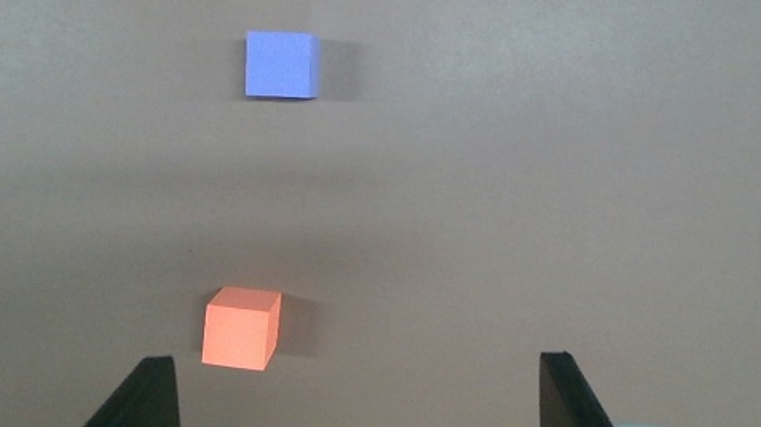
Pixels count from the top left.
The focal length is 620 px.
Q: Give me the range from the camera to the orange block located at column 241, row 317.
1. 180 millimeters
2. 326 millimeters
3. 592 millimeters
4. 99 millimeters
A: 3
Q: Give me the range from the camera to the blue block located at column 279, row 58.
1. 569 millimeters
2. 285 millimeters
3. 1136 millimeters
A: 1
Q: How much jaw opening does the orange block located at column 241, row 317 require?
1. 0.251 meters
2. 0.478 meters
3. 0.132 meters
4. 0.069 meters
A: 4
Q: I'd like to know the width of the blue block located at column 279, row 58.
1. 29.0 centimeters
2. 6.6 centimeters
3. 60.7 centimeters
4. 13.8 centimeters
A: 2
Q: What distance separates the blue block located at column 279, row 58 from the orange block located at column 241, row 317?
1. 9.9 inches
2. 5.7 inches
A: 1
